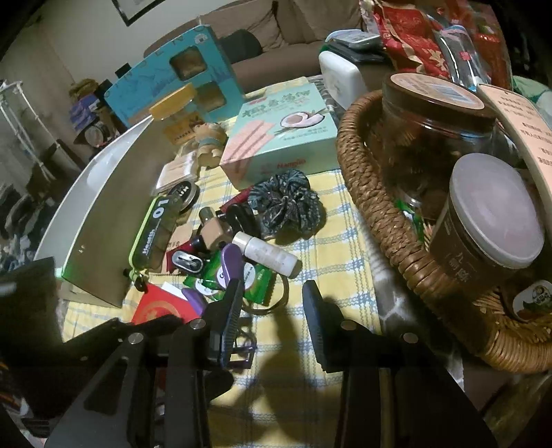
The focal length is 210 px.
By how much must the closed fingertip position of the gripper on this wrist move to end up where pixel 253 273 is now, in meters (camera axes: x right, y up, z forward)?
(-0.016, 0.000, 0.043)

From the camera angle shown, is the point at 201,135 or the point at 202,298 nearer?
the point at 202,298

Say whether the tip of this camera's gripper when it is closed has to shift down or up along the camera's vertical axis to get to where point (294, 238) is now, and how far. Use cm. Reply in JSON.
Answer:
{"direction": "up", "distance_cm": 2.7}

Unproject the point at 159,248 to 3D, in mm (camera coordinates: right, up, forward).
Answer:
(-130, -24, 225)

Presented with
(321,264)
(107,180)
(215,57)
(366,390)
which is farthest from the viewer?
(215,57)

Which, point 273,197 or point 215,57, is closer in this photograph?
point 273,197

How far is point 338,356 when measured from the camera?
0.06m

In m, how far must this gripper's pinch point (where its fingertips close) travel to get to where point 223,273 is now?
0.05

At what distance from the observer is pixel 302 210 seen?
0.595ft

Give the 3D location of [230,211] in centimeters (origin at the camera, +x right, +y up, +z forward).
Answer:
(-3.8, 1.6, 19.7)

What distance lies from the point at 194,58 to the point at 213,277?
1.362 ft

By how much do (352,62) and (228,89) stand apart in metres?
0.27

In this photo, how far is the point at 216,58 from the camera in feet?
1.02

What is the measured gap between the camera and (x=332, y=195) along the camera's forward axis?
0.21 m

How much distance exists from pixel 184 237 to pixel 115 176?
0.514ft

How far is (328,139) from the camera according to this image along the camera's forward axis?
0.20 meters

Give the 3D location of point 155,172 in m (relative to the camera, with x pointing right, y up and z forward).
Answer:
(-0.211, 0.103, 0.337)

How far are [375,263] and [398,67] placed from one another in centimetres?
21.9

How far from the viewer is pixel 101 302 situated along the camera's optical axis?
8.07 inches

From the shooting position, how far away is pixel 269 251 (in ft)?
0.57

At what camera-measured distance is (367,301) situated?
0.14 metres

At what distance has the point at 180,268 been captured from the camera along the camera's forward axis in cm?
19.3

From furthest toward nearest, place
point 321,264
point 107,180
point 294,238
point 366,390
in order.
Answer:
1. point 107,180
2. point 294,238
3. point 321,264
4. point 366,390

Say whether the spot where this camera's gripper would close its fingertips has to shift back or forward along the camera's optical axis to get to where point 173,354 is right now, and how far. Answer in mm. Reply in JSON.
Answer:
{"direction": "back", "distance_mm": 69}

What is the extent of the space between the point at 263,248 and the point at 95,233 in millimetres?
220

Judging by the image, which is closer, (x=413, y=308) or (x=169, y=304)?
(x=413, y=308)

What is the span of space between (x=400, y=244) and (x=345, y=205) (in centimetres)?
11.1
